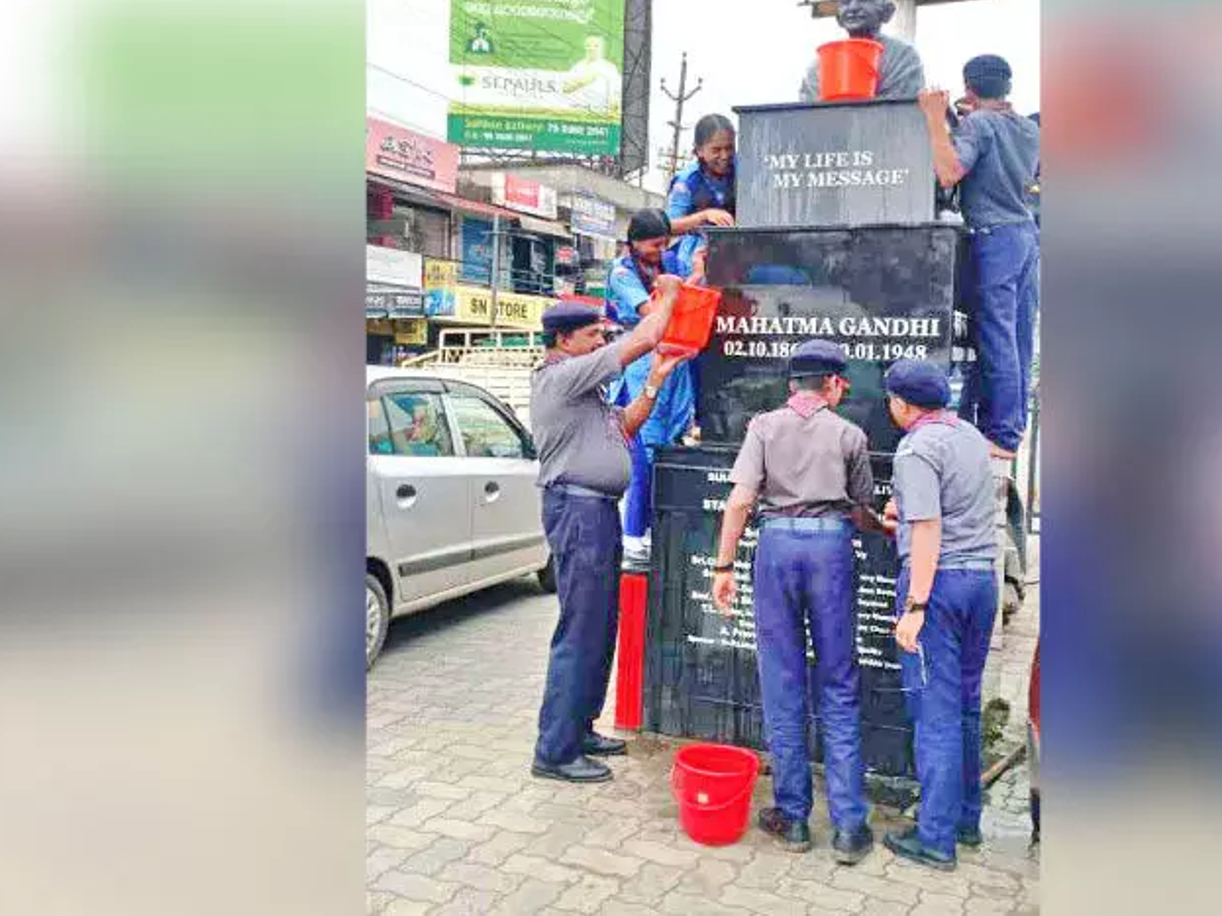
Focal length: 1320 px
Prompt: Does a 1.1 metres opening suffice to grasp the man wearing cap located at <803, 591> across its width? Reply YES or NO.
Response: YES.

Prompt: Edge to edge, how wide is the navy blue trousers located at <834, 685>? No need to be exact.
Response: The width of the navy blue trousers located at <834, 685> is 0.3 metres.

Prompt: 0.6 metres: is the red plastic bucket on ground located at <714, 791> wider than that? Reply YES or NO.
Response: NO.

Prompt: How far does the red plastic bucket on ground located at <714, 791> lie from the point of view of this shot? No need to be exact.
Response: The red plastic bucket on ground located at <714, 791> appears at a camera distance of 4.3 metres.

Prompt: Measure longest side of the man wearing cap located at <803, 591>. No need to be exact.
Response: Physically, the man wearing cap located at <803, 591> is about 1.6 metres in length.

